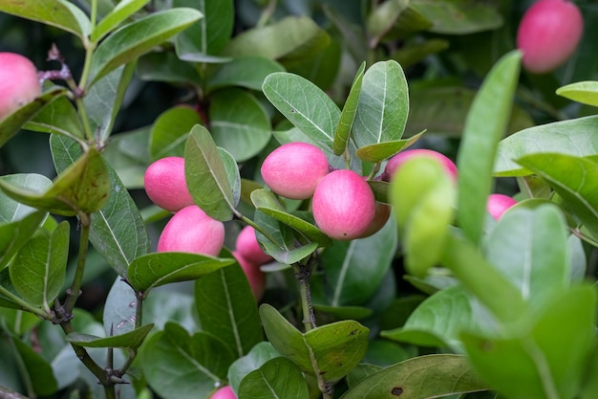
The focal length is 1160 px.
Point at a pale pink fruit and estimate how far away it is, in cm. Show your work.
Pixel: (418, 153)
Opposite edges: (388, 162), (454, 163)
Span in the image = √((454 − 388)² + (163 − 162)²) = 66 px
True span ≈ 2.0 cm
Distance = focal length × true span / span in the image = 1160 × 2.0 / 66 = 35.2 cm
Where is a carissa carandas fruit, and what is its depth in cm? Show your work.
Pixel: (343, 205)
Opposite edges: (340, 169), (347, 239)
Span in the image = √((347 − 340)² + (239 − 169)²) = 70 px
True span ≈ 2.0 cm
Distance = focal length × true span / span in the image = 1160 × 2.0 / 70 = 33.1 cm
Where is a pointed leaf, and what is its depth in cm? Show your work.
Pixel: (483, 143)
Opposite edges: (466, 236), (508, 53)
Span in the image = √((508 − 466)² + (236 − 53)²) = 188 px
True span ≈ 4.4 cm
Distance = focal length × true span / span in the image = 1160 × 4.4 / 188 = 27.1 cm
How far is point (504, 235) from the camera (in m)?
0.28
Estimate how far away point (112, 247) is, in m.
0.37
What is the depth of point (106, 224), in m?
0.37
